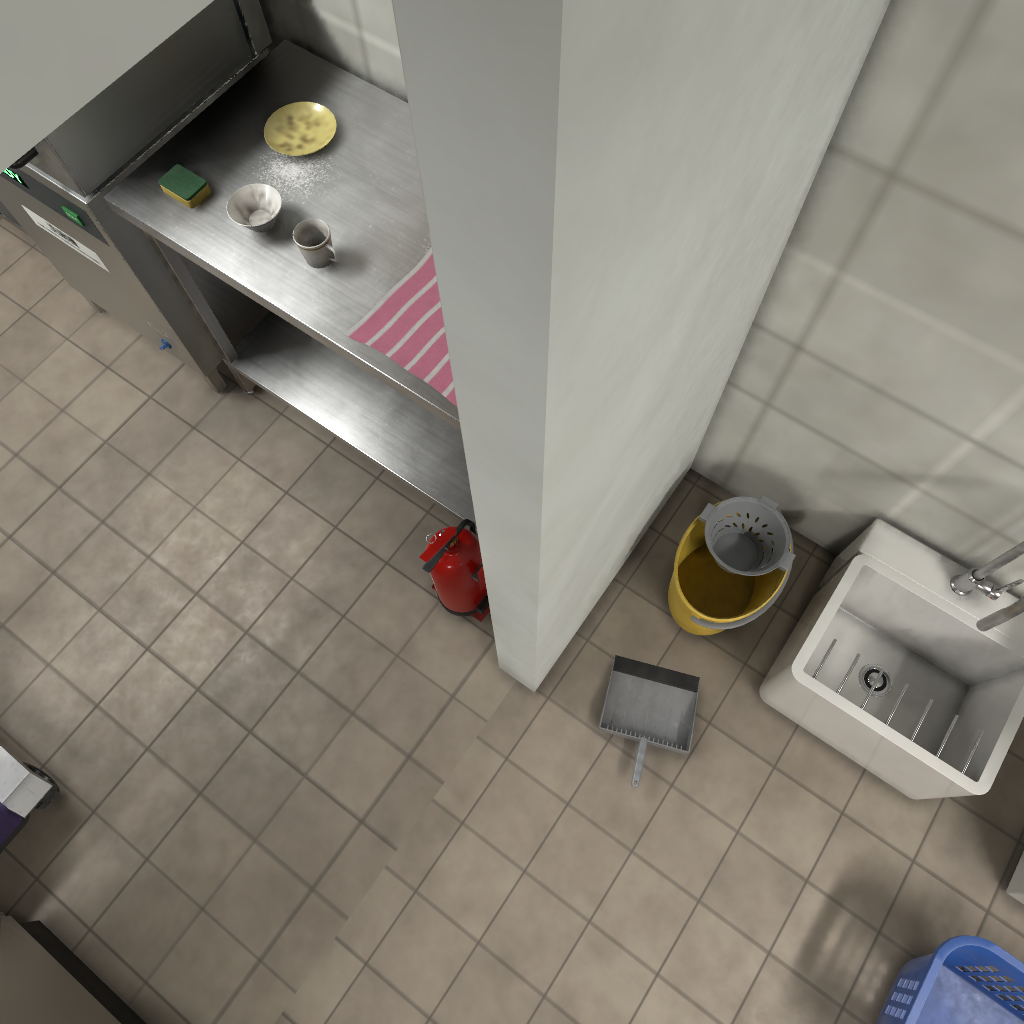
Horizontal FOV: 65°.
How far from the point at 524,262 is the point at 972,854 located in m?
2.151

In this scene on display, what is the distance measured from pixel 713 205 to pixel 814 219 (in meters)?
0.693

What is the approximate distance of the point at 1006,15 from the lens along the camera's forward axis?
1.047 metres

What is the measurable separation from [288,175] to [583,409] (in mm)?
1267

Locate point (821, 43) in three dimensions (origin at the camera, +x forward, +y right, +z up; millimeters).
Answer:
(916, 354, 536)

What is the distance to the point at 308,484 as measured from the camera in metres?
2.499

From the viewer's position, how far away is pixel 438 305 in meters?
1.681

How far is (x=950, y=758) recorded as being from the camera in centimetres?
203.6

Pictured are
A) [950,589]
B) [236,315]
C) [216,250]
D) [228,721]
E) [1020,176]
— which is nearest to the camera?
[1020,176]

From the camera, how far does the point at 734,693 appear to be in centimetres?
222.8

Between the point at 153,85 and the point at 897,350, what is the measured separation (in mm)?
1732

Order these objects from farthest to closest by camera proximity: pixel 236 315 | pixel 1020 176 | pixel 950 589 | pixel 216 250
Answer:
1. pixel 236 315
2. pixel 950 589
3. pixel 216 250
4. pixel 1020 176

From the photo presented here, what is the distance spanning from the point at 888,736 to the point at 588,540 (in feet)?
3.086

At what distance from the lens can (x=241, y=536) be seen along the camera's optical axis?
2436mm

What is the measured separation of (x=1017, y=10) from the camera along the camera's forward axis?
1.036 m

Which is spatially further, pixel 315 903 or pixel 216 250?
pixel 315 903

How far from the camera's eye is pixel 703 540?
2355 millimetres

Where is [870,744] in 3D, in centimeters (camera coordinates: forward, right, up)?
(196.7, 88.0, -57.1)

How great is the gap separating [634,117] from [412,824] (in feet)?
6.331

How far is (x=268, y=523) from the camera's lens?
2.451 metres

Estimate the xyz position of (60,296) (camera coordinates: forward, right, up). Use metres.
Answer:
(2.796, -1.576, 0.752)

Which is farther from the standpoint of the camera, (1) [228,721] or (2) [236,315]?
(2) [236,315]

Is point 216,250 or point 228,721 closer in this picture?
point 216,250
